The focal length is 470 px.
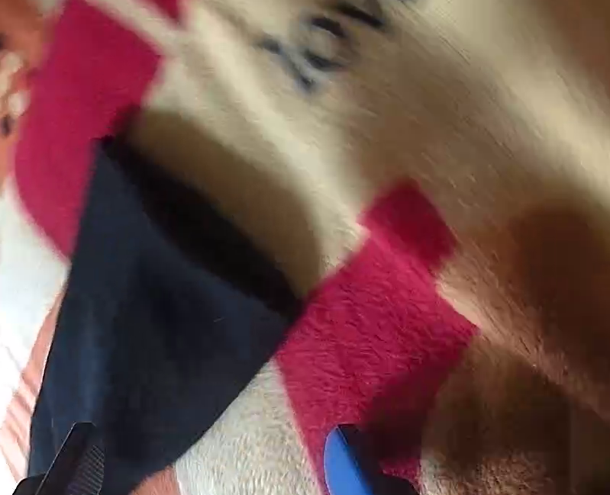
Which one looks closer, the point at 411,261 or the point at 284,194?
the point at 411,261

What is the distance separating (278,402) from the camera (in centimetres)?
13.6

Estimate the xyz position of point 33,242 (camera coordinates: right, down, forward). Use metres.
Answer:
(-0.143, -0.006, 0.221)

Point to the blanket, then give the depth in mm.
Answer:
(469, 118), 93 mm

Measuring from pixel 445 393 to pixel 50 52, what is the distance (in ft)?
0.687

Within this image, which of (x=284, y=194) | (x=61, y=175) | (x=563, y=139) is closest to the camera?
(x=563, y=139)

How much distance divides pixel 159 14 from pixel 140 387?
0.139m

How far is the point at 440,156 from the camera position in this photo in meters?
0.098

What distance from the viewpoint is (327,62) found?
0.115 meters

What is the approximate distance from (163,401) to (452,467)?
4.46 inches

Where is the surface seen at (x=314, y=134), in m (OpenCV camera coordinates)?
(0.003, -0.029, 0.117)

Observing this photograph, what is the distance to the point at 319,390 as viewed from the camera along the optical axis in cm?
12.6

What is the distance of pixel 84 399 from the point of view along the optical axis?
0.598ft

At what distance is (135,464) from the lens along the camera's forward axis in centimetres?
18.1

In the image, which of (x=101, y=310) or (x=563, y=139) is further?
(x=101, y=310)

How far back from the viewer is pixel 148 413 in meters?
0.168

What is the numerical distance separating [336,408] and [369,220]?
0.050 metres

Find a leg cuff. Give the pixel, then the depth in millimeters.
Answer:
(172, 309), 154 millimeters

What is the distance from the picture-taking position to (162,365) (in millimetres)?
161
